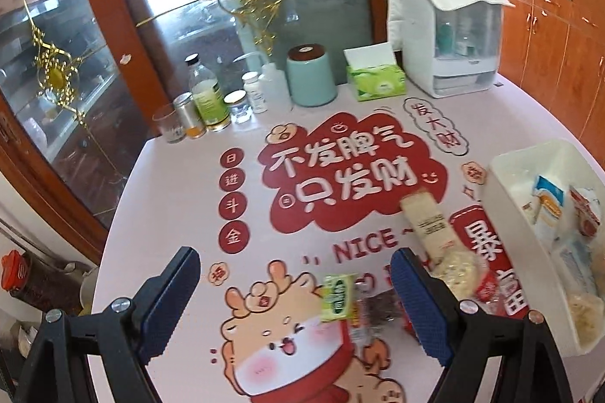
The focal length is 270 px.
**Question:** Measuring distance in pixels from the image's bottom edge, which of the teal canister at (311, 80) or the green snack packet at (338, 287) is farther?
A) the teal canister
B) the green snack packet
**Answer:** A

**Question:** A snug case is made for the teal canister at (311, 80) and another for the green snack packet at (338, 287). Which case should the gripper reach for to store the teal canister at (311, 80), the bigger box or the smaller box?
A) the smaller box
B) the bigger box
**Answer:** B

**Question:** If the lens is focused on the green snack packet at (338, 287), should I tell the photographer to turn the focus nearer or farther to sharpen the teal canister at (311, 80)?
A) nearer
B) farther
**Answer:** B

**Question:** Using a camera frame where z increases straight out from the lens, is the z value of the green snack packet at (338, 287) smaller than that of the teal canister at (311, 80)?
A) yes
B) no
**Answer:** A

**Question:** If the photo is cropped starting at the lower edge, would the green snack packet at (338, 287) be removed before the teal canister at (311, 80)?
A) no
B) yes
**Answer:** B

